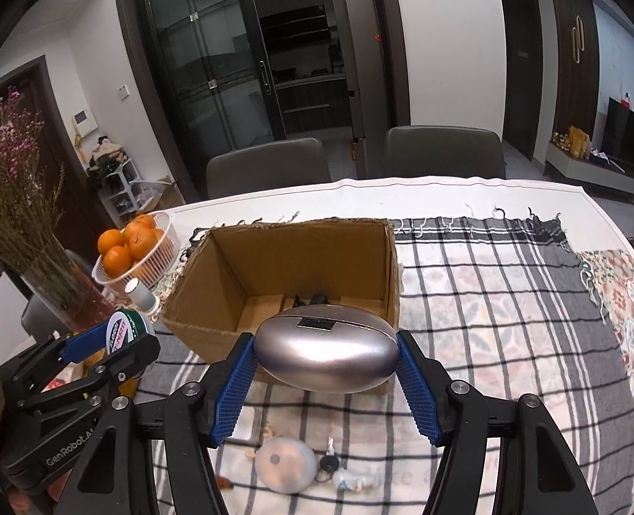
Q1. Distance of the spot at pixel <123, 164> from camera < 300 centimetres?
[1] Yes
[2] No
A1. 1

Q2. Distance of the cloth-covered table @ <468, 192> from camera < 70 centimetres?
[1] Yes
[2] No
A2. 1

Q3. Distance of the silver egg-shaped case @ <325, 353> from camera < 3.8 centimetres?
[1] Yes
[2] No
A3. 2

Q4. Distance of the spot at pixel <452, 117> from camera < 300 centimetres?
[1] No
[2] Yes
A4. 2

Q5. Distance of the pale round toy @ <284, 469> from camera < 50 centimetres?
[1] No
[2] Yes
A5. 2

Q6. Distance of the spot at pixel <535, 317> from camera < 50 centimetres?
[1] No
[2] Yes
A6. 2

